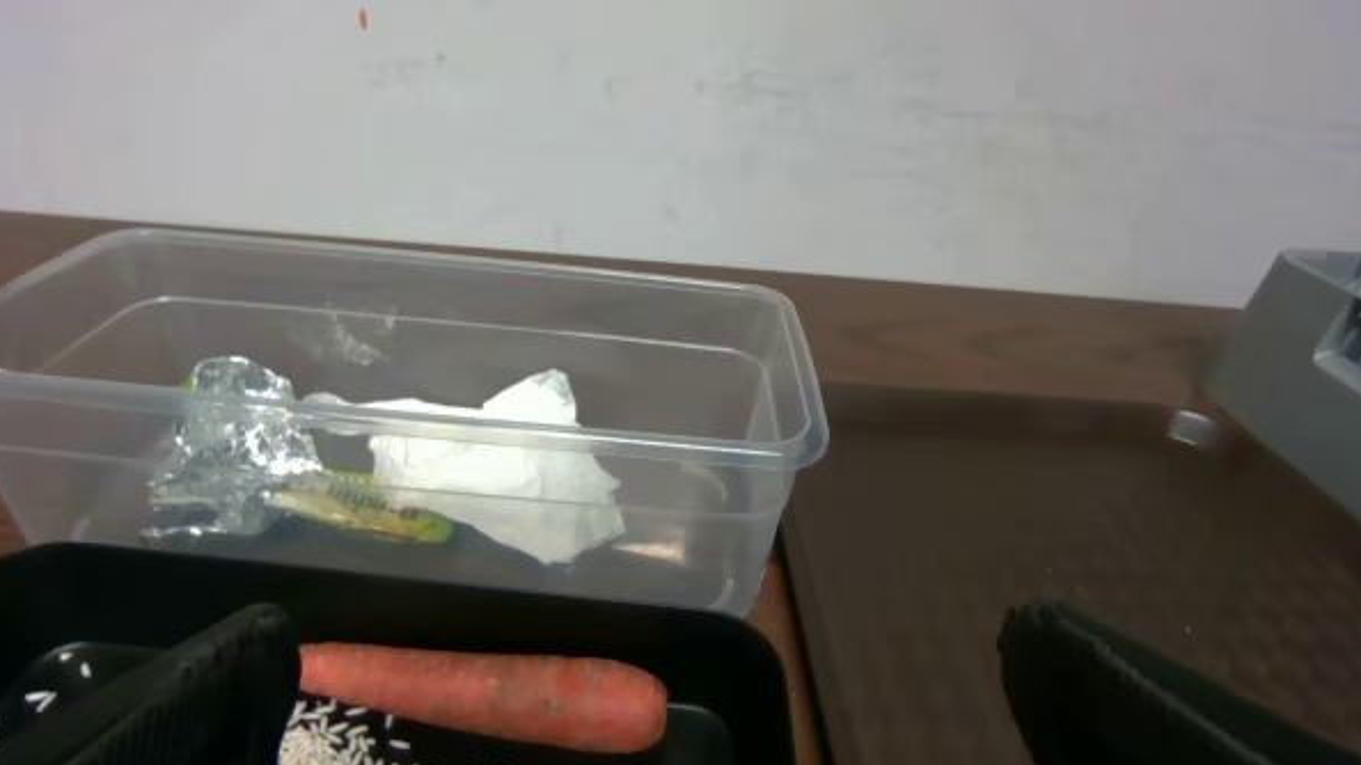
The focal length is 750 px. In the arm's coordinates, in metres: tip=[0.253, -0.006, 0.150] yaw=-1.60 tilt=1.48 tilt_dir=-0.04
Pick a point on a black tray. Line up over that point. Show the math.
Black tray: at (85, 601)
Where the gripper would land: below the image
Gap right in the image ≈ -0.188 m
Gap up in the image ≈ 0.118 m
Image right, in the arm's axes = (cos(yaw), sin(yaw)) = (cos(-1.60), sin(-1.60)) = (-0.029, -1.000)
Image up, in the arm's axes = (-sin(yaw), cos(yaw)) = (1.000, -0.029)
Move = gap right × image right + gap up × image up = -0.188 × (-0.029, -1.000) + 0.118 × (1.000, -0.029) = (0.123, 0.185) m
Target = tip + move = (0.253, -0.006) + (0.123, 0.185) = (0.376, 0.179) m
Length of the move = √(0.123² + 0.185²) = 0.222 m
Lined up before the move (within 0.02 m)? 0.222 ≥ 0.02, so no
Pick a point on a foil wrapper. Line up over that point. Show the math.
Foil wrapper: at (244, 452)
Where the gripper would land: below the image
Gap right in the image ≈ -0.132 m
Gap up in the image ≈ 0.140 m
Image right, in the arm's axes = (cos(yaw), sin(yaw)) = (cos(-1.60), sin(-1.60)) = (-0.029, -1.000)
Image up, in the arm's axes = (-sin(yaw), cos(yaw)) = (1.000, -0.029)
Move = gap right × image right + gap up × image up = -0.132 × (-0.029, -1.000) + 0.140 × (1.000, -0.029) = (0.144, 0.128) m
Target = tip + move = (0.253, -0.006) + (0.144, 0.128) = (0.397, 0.122) m
Length of the move = √(0.144² + 0.128²) = 0.193 m
Lined up before the move (within 0.02 m)? 0.193 ≥ 0.02, so no
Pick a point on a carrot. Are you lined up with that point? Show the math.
Carrot: at (548, 699)
Where the gripper would land: below the image
Gap right in the image ≈ -0.019 m
Gap up in the image ≈ 0.087 m
Image right, in the arm's axes = (cos(yaw), sin(yaw)) = (cos(-1.60), sin(-1.60)) = (-0.029, -1.000)
Image up, in the arm's axes = (-sin(yaw), cos(yaw)) = (1.000, -0.029)
Move = gap right × image right + gap up × image up = -0.019 × (-0.029, -1.000) + 0.087 × (1.000, -0.029) = (0.088, 0.016) m
Target = tip + move = (0.253, -0.006) + (0.088, 0.016) = (0.341, 0.010) m
Length of the move = √(0.088² + 0.016²) = 0.089 m
Lined up (within 0.02 m)? 0.089 ≥ 0.02, so no
